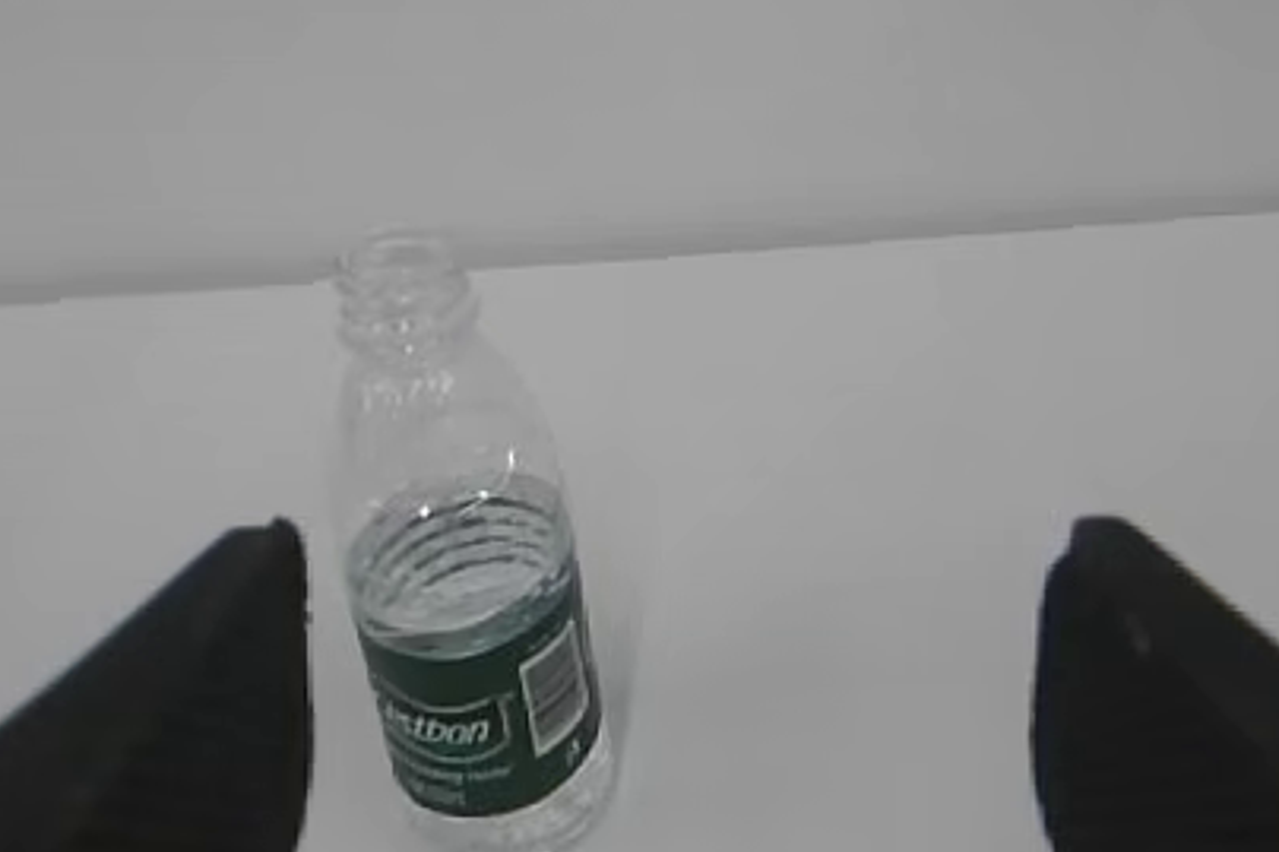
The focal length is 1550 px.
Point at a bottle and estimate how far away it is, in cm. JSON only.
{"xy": [460, 546], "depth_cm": 37.1}
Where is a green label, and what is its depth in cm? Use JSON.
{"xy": [489, 733], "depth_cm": 38.4}
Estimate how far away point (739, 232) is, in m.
0.719
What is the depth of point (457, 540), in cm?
37.1
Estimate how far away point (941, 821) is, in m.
0.413
